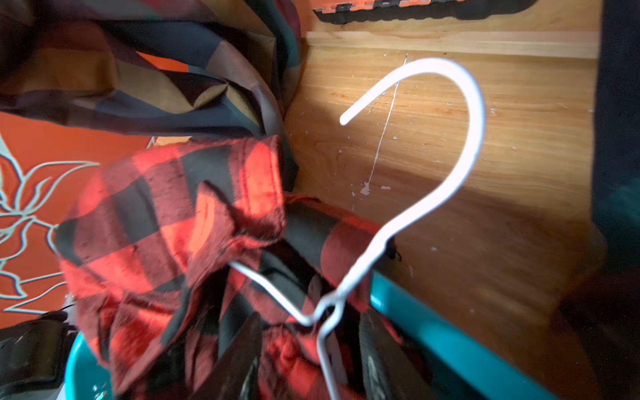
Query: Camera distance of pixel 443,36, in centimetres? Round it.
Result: roughly 24 centimetres
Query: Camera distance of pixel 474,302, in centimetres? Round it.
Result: roughly 17 centimetres
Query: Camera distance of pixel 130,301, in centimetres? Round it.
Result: roughly 18 centimetres
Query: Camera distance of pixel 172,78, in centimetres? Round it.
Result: roughly 24 centimetres
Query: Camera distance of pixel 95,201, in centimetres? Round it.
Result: roughly 17 centimetres
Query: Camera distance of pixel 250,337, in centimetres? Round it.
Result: roughly 8 centimetres
